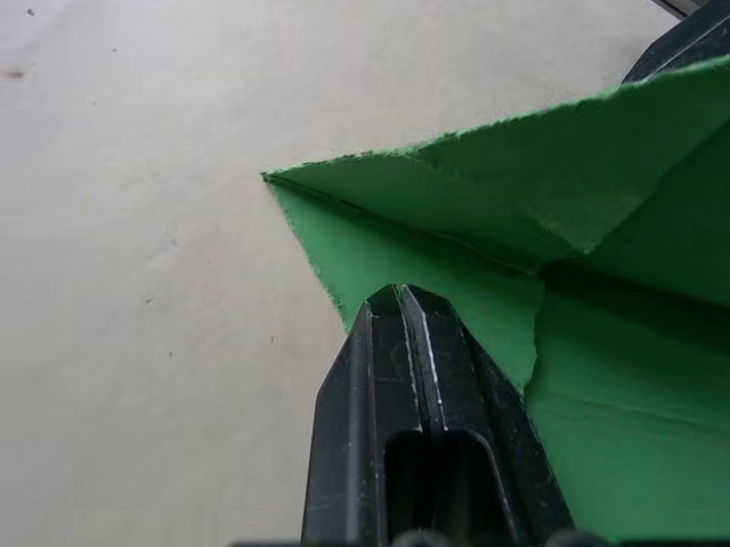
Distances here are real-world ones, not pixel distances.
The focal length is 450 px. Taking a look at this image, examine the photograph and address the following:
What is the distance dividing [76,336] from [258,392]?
0.038 meters

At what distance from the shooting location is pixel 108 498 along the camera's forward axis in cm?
7.8

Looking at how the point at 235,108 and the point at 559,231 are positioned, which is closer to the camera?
the point at 559,231

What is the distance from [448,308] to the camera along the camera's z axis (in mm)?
78

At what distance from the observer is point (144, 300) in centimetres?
9.6

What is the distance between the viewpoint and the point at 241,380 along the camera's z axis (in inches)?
3.60

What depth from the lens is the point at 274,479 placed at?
84 millimetres

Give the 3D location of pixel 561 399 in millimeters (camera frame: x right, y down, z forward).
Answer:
(40, 26, 92)

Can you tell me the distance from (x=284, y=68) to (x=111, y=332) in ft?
0.281

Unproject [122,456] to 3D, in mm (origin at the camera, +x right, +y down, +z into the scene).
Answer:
(-45, 34, 82)

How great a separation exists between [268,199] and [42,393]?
61 mm

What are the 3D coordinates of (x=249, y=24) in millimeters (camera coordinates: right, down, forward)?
(-35, -75, 136)

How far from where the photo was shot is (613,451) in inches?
3.49

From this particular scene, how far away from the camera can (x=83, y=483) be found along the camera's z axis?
0.259 feet

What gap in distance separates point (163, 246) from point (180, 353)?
0.085 ft

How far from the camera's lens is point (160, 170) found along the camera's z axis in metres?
0.110

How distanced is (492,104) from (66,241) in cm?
11.9

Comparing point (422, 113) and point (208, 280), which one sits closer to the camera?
point (208, 280)

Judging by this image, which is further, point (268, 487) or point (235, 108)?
point (235, 108)

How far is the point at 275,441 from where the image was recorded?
0.285 ft

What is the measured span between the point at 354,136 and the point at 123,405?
0.084m
